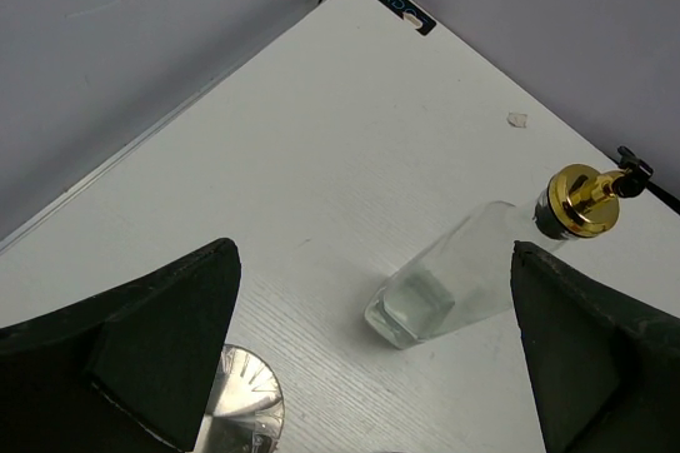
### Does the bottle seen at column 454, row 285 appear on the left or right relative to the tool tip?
Right

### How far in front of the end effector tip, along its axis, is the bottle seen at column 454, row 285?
7.2 cm

